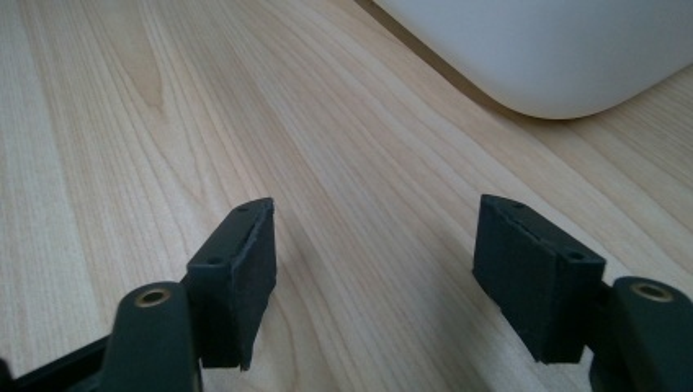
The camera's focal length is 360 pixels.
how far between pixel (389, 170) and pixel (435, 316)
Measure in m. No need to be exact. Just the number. 0.05
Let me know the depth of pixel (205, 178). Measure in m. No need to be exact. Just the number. 0.12
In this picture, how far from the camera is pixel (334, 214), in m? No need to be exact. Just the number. 0.12
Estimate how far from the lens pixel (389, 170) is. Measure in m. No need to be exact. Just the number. 0.13
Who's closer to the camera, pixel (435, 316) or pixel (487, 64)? pixel (435, 316)
